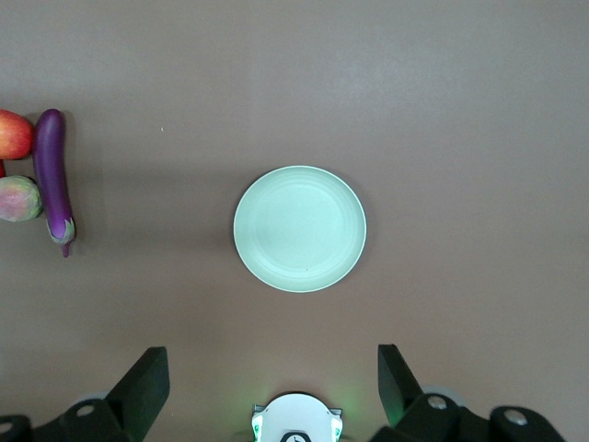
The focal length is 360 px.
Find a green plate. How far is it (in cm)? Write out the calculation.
Pixel: (299, 223)
Endpoints: (234, 229), (365, 229)
Span in the image = 365 - 234 = 131 px
Physical span ≈ 22.5 cm
Depth = focal length * physical span / span in the image = 360 * 22.5 / 131 = 61.8 cm
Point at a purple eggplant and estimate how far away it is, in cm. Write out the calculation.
Pixel: (50, 129)
Endpoints: (46, 111), (58, 244)
Span in the image = sqrt((58 - 46)^2 + (244 - 111)^2) = 134 px
Physical span ≈ 22.3 cm
Depth = focal length * physical span / span in the image = 360 * 22.3 / 134 = 59.9 cm
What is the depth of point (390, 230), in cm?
62.6
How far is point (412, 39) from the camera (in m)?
0.541
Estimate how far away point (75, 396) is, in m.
0.751
